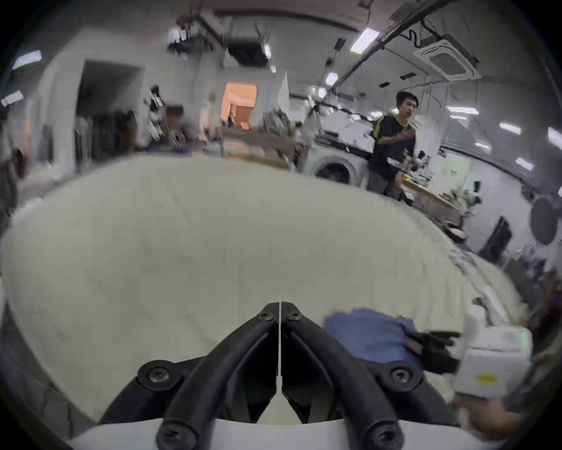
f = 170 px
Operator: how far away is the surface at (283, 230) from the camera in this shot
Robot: 41.3 centimeters
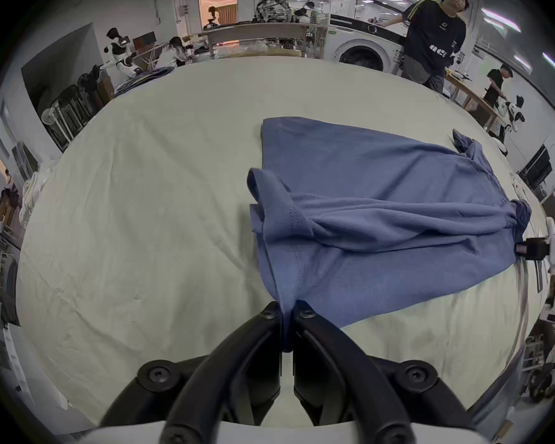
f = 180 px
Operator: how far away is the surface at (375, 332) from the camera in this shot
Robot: 14.9 centimeters
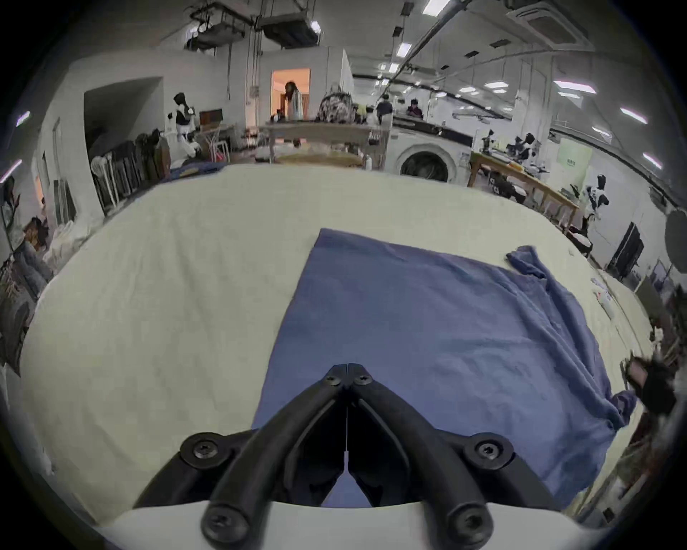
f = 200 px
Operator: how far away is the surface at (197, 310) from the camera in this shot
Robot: 21.5 centimeters
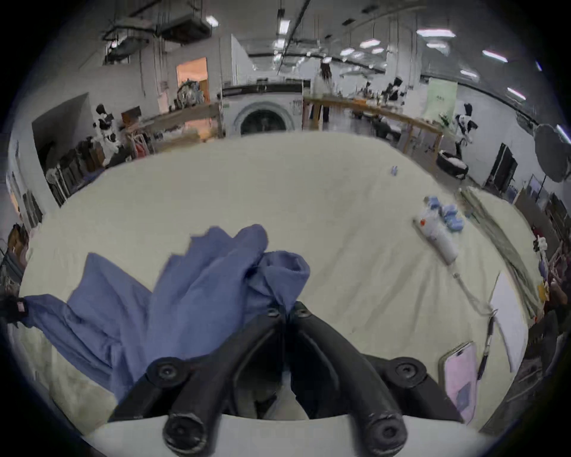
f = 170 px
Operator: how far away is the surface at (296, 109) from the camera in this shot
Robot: 103.4 centimeters
